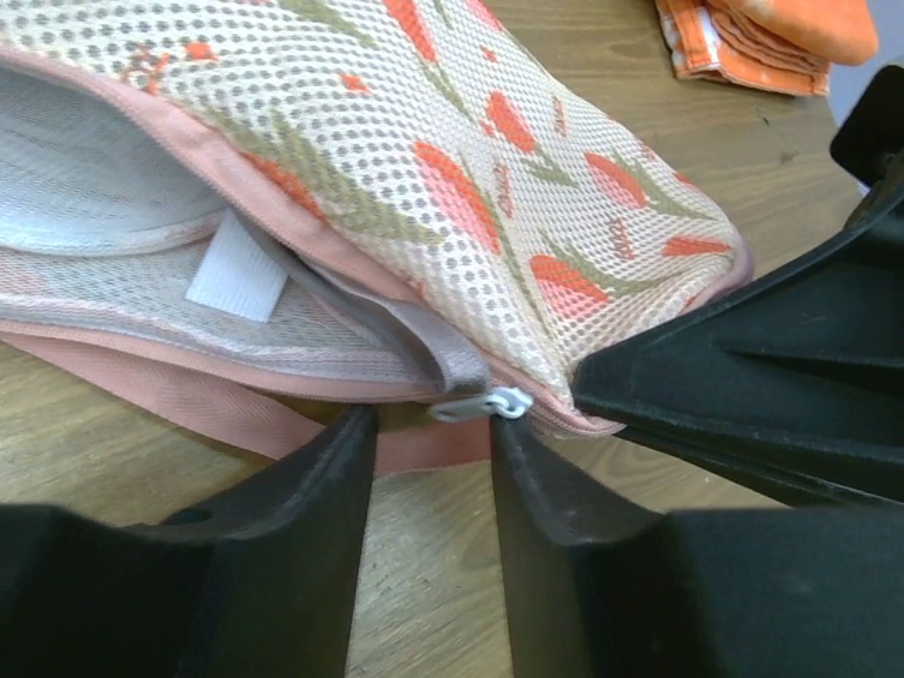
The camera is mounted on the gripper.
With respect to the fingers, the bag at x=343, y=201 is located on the left.
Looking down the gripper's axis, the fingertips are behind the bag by 1.4 cm.
